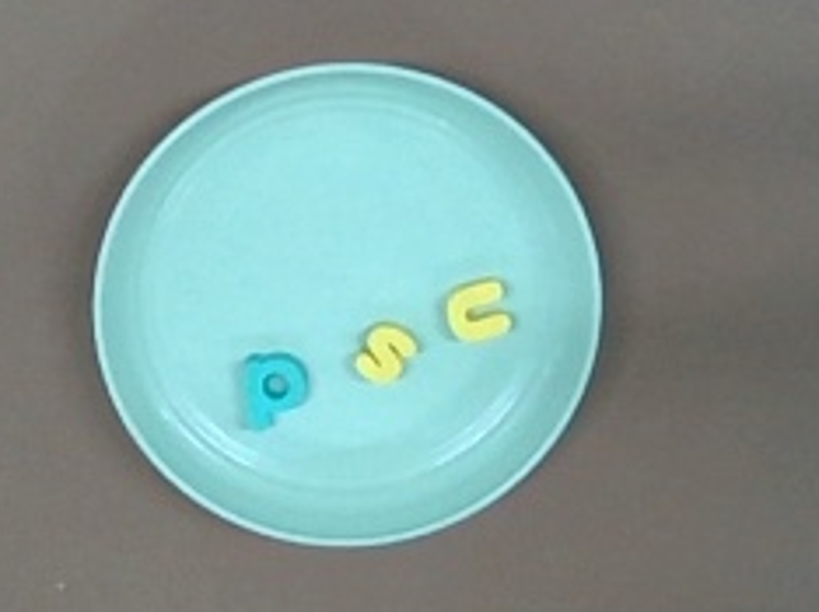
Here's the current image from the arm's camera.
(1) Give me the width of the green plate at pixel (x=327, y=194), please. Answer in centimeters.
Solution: 20.0 cm
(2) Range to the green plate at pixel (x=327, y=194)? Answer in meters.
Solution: 0.539 m
